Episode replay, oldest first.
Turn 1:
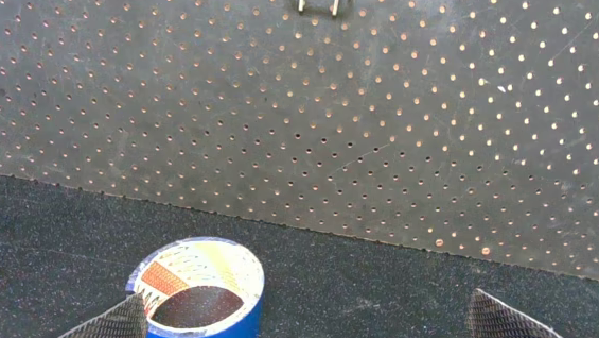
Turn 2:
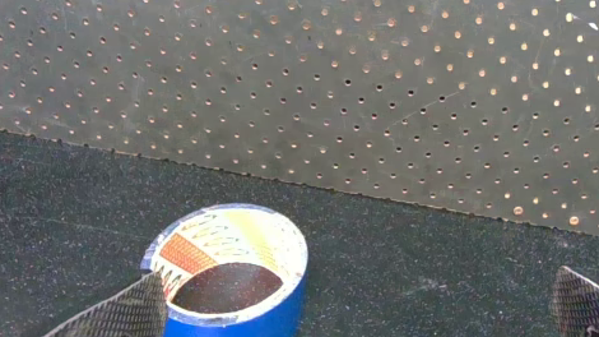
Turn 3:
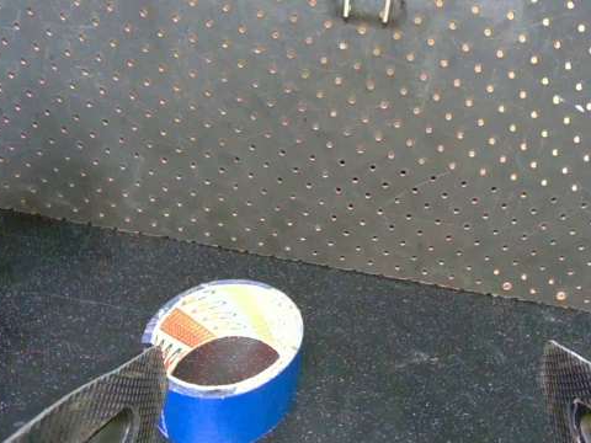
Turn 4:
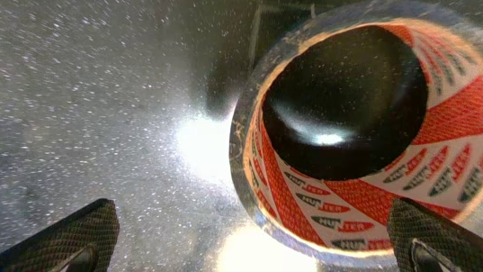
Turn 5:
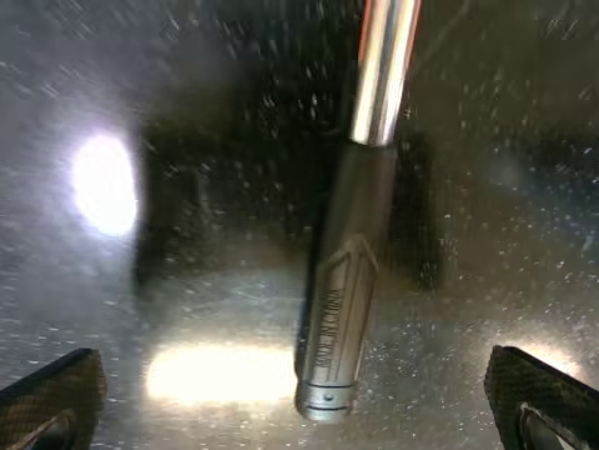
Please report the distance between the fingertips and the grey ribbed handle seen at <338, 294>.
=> 0.019 metres
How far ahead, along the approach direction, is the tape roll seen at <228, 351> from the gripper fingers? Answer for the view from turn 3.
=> 0.132 metres
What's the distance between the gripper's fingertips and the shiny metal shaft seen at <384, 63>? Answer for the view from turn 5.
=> 0.070 metres
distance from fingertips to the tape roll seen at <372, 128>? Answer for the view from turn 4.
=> 0.074 metres
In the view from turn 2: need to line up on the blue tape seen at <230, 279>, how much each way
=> 0.091 metres left; 0.139 metres down
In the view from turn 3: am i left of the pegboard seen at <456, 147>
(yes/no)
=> yes
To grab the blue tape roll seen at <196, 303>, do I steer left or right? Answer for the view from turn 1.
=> left
